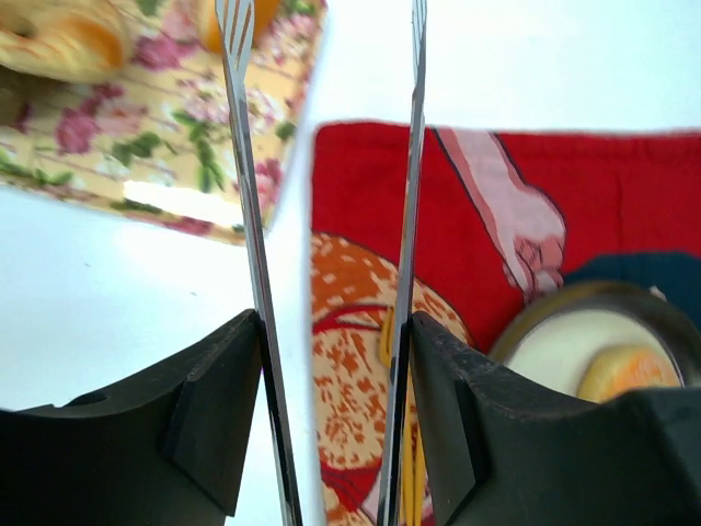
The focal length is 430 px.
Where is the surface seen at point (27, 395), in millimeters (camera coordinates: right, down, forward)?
(-244, 94, 318)

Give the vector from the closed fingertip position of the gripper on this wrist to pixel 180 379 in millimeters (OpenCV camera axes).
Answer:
(-28, 5, -66)

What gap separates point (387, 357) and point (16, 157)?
0.313 m

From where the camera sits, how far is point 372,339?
1.123 ft

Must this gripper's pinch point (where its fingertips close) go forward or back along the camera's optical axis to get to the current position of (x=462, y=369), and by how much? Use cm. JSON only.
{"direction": "back", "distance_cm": 6.1}

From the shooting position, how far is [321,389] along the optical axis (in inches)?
13.24

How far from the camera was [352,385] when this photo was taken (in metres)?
0.341

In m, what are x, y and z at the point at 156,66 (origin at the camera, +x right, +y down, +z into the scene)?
(-0.148, -0.152, 0.319)

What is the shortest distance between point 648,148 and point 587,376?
20.3cm

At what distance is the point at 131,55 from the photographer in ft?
1.037

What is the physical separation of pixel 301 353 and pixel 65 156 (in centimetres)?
23.1

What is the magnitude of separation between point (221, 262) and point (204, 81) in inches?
5.45

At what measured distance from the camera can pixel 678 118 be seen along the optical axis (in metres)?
0.378

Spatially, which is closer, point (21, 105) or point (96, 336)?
point (21, 105)

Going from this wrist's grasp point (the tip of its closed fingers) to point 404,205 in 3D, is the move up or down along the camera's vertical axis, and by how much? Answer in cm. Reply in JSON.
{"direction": "up", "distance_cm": 6.7}

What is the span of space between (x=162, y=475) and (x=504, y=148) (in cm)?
35.0

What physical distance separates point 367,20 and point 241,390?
330 millimetres

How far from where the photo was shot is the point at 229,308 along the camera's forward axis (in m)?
0.336

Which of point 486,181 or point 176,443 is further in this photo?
point 486,181

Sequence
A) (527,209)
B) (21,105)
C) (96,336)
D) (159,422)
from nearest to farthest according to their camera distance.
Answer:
(159,422) → (21,105) → (96,336) → (527,209)

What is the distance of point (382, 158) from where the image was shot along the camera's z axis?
33.4 cm

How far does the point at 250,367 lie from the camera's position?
124 millimetres

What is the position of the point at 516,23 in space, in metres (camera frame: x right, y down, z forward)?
(0.138, -0.208, 0.360)

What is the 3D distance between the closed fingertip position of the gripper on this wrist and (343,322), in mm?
191

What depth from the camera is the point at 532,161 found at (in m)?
0.356

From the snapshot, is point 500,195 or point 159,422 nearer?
point 159,422

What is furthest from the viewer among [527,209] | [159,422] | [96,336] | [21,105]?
[527,209]
